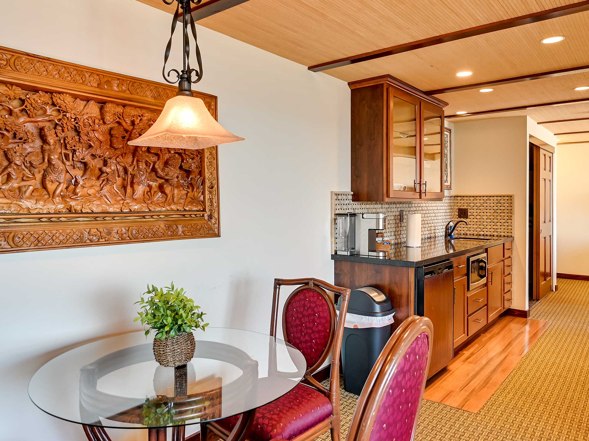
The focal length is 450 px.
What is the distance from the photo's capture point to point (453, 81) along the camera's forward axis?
153 inches

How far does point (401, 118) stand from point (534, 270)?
371 centimetres

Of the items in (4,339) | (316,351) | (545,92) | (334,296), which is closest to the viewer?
(4,339)

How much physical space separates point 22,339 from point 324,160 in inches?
94.7

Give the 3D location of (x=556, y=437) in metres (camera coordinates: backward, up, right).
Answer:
(-2.77, -1.29, 1.54)

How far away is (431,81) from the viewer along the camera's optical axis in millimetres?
3885

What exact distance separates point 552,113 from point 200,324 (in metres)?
5.05

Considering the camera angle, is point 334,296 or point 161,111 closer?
point 161,111

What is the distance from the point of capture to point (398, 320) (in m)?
3.46

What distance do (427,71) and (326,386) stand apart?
247 cm

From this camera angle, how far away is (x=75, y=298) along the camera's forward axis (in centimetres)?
195

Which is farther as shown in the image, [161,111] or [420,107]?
[420,107]

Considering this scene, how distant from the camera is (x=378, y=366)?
108 cm

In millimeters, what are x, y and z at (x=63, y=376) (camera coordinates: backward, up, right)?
(-1621, -586, -868)

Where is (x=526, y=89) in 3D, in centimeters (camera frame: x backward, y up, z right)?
(-414, 117, 204)

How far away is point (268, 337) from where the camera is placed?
2.19 m

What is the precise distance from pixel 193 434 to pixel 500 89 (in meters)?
3.73

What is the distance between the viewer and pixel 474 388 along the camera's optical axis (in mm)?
3510

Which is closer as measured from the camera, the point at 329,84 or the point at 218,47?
the point at 218,47

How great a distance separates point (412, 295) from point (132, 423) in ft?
8.04

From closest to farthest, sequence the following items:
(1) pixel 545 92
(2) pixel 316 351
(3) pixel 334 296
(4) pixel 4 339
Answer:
(4) pixel 4 339 → (2) pixel 316 351 → (3) pixel 334 296 → (1) pixel 545 92

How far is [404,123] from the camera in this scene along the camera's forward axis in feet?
13.1

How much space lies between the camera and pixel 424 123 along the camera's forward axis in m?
4.33
